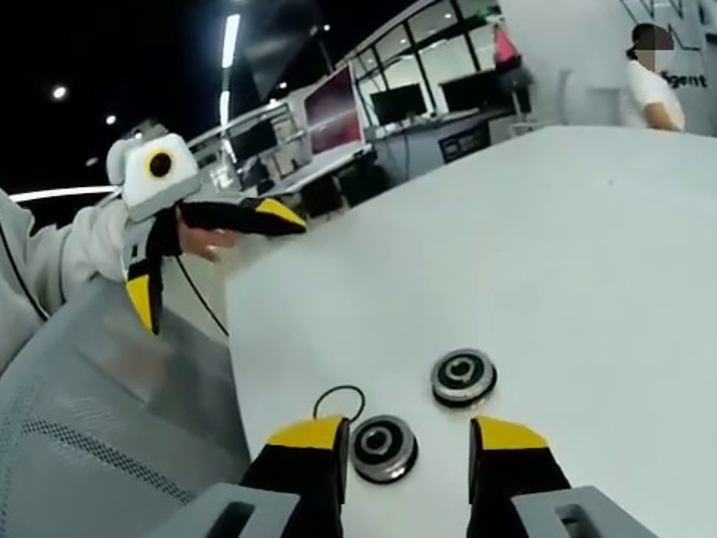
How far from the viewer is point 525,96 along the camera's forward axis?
1830 millimetres

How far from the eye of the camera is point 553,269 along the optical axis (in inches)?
10.19

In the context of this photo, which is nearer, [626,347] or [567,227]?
[626,347]

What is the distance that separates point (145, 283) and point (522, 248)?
0.362m

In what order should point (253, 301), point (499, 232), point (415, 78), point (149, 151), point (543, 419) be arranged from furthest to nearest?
point (415, 78) > point (253, 301) > point (499, 232) > point (149, 151) > point (543, 419)

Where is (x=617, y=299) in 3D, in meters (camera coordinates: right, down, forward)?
(0.208, 0.027, 0.188)

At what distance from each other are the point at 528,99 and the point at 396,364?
2391 millimetres

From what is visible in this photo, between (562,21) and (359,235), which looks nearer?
(359,235)

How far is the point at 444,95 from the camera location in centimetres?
285.6

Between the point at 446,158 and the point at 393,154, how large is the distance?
0.465 meters

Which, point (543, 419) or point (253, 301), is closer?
point (543, 419)

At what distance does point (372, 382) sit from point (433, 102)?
3.934 m

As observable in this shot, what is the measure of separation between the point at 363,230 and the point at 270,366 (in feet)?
1.034

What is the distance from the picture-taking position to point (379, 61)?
3.687m

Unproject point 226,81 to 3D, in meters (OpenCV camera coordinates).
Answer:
(-1.793, -2.357, 3.225)

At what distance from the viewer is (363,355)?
266 millimetres

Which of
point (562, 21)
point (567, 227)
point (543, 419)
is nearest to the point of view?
point (543, 419)

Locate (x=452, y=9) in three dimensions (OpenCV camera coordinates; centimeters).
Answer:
(87.1, -279.8, 236.0)

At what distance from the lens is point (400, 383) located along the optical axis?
22.1cm

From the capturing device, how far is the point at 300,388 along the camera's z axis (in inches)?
10.15

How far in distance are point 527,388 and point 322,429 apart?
0.470 feet

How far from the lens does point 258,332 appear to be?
0.373 m

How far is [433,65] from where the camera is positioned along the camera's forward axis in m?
3.069
